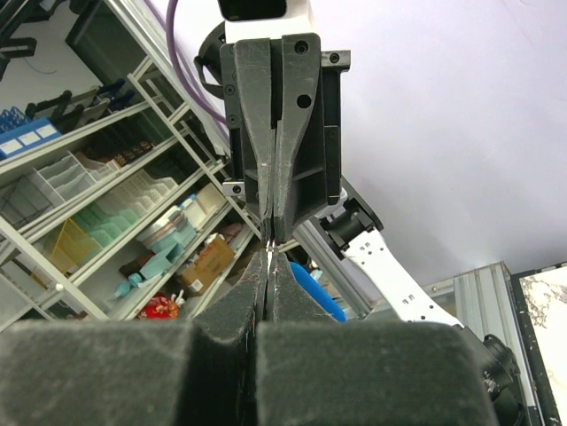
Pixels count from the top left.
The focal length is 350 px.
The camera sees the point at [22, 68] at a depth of 90.8 in.
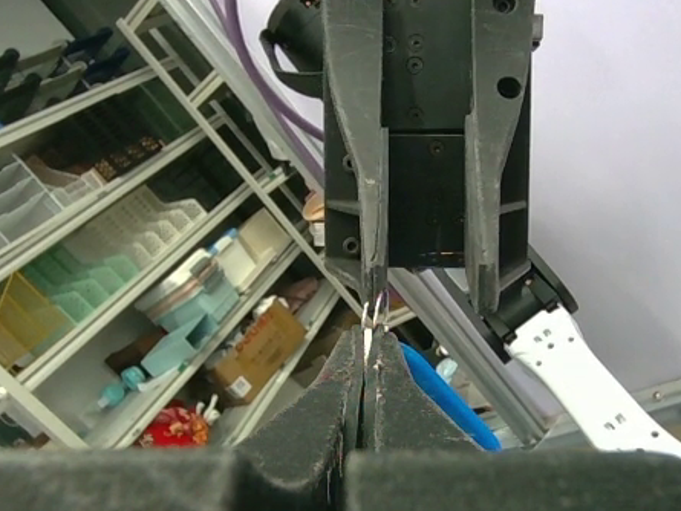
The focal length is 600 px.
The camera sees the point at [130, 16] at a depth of 100.1 in.
